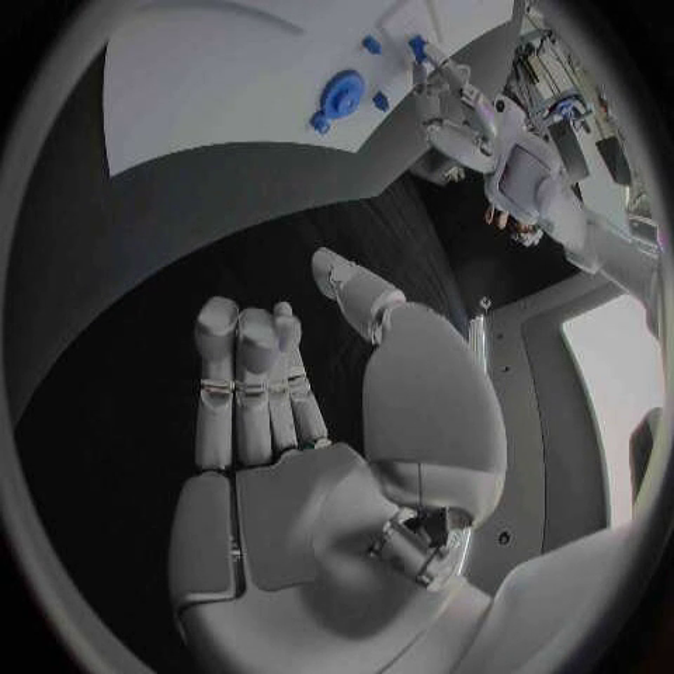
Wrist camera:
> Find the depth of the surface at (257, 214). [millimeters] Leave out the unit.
308
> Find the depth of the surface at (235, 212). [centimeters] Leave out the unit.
25.6
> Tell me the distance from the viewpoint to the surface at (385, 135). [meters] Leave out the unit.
0.317
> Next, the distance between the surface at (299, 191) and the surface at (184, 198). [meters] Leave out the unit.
0.238
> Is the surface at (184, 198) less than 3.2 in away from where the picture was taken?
Nope.
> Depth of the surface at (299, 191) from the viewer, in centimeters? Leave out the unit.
34.0
